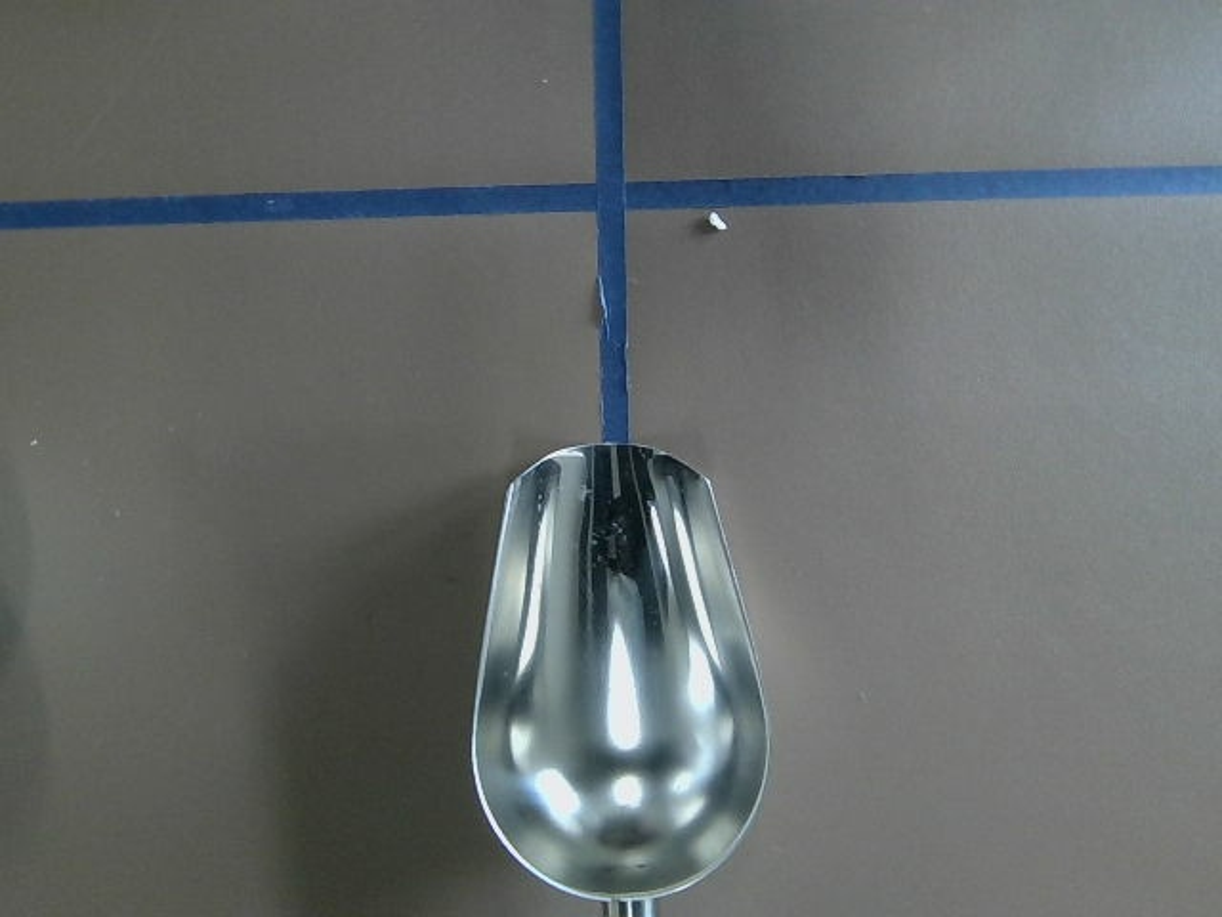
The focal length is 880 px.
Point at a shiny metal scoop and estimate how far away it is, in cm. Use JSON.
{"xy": [621, 730], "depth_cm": 29.7}
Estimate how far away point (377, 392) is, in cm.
32.3
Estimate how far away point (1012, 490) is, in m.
0.32
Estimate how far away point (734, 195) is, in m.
0.32
